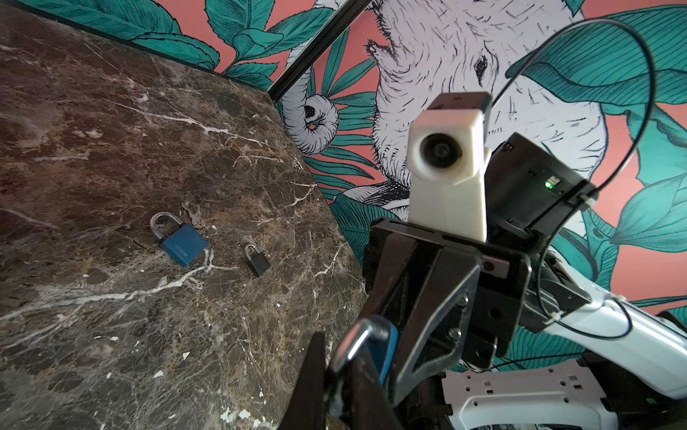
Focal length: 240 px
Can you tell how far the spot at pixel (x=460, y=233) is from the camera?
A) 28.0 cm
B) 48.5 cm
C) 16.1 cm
C) 16.1 cm
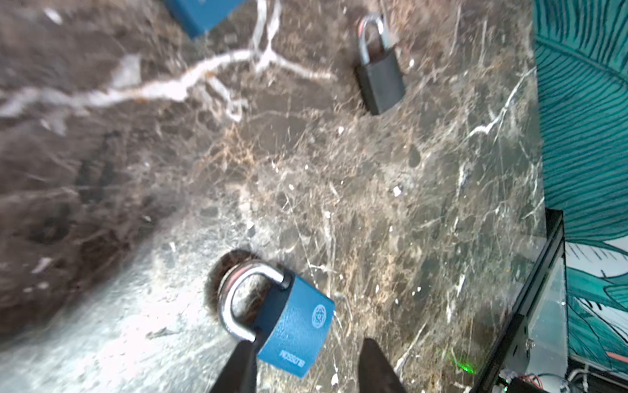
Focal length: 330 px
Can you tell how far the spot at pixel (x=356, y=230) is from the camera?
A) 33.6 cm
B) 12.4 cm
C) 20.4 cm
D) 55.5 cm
C) 20.4 cm
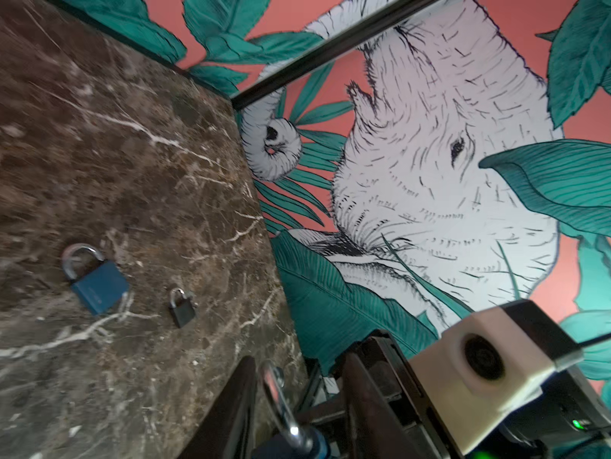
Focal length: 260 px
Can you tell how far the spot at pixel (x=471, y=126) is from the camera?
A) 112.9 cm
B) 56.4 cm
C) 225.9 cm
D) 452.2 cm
B) 56.4 cm
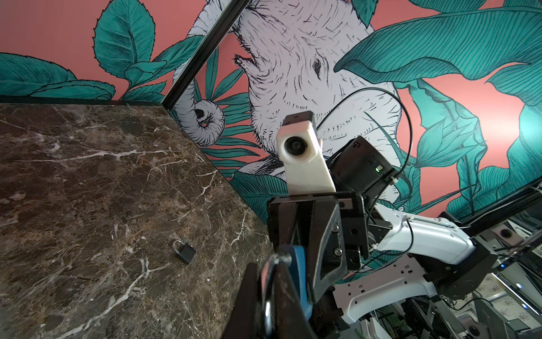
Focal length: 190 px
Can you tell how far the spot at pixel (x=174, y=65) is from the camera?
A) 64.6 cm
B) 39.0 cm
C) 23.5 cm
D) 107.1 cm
A) 64.6 cm
